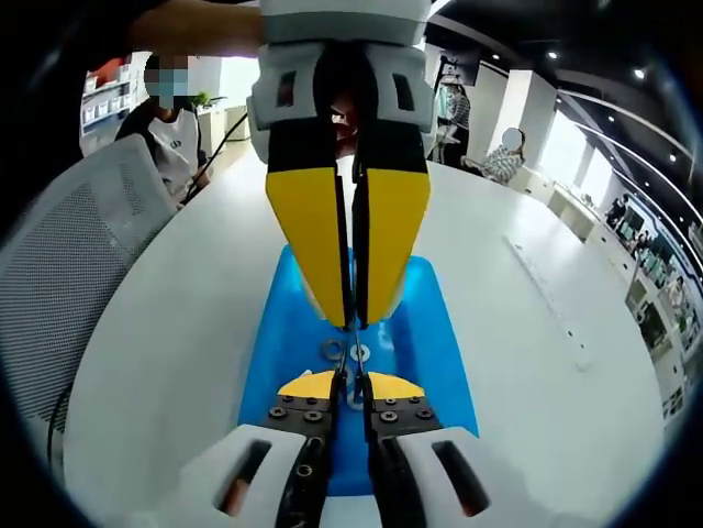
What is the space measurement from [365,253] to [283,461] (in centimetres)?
6.3

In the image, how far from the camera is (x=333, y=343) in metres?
0.17

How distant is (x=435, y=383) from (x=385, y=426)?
90 mm

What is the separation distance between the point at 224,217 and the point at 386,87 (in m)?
0.29

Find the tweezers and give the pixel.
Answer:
(358, 353)

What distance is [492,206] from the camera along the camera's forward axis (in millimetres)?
511

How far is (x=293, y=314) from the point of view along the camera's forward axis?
191 mm

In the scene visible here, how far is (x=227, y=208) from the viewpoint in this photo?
30.2 cm

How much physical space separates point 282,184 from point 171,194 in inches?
33.32

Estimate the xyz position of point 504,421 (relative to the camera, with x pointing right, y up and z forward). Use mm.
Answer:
(130, -132, 135)

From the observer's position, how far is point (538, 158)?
2923 mm

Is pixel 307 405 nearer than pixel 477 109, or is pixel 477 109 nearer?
pixel 307 405

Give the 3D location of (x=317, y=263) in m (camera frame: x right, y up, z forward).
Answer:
(-0.010, 0.001, 0.064)

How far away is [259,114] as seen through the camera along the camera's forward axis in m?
0.07

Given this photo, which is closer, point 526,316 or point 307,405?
point 307,405

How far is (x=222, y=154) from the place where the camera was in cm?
268.8

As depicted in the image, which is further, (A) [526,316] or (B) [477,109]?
(B) [477,109]

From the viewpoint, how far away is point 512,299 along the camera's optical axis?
25.4cm
